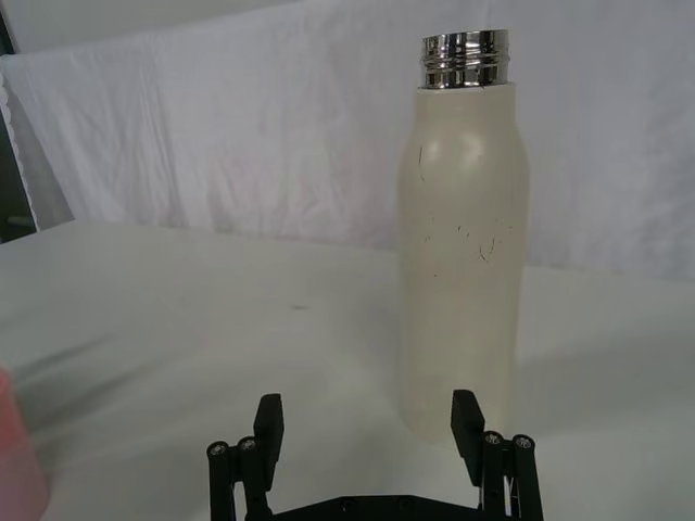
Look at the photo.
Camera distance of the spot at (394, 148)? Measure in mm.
564 mm.
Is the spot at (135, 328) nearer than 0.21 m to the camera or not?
No.
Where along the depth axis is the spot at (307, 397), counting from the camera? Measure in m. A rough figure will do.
0.33 m.
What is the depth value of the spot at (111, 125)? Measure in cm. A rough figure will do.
77 cm.
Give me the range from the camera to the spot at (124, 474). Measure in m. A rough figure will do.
0.28 m.
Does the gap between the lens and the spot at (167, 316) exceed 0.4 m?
Yes.
